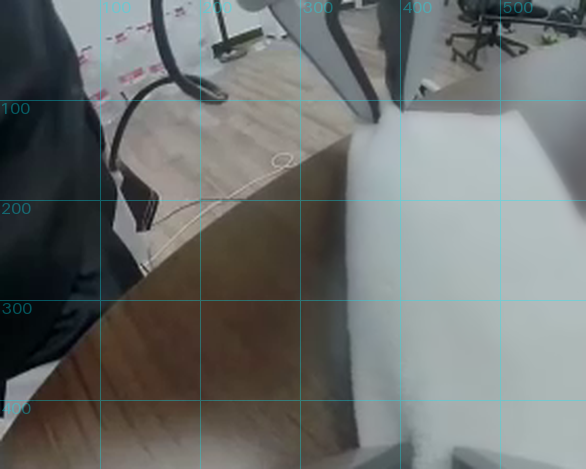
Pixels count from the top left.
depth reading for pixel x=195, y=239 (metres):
0.22
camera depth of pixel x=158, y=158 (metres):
1.85
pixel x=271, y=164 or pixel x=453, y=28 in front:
pixel x=271, y=164
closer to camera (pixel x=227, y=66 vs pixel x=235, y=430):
pixel x=235, y=430
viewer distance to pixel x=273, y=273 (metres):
0.18
